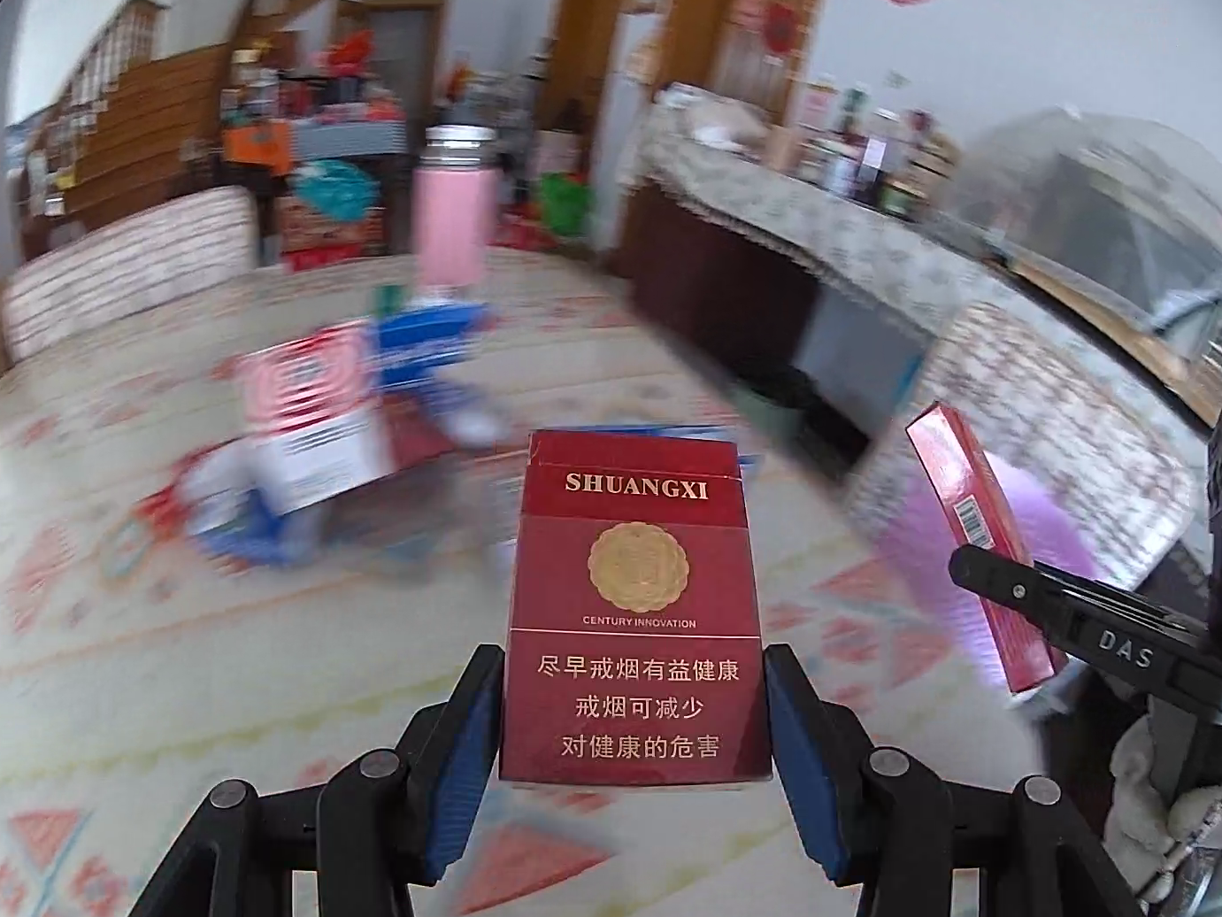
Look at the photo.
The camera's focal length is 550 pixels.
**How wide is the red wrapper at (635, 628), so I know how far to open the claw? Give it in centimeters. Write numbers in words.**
Five centimetres.

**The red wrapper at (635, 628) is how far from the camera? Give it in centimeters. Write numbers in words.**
Eleven centimetres.

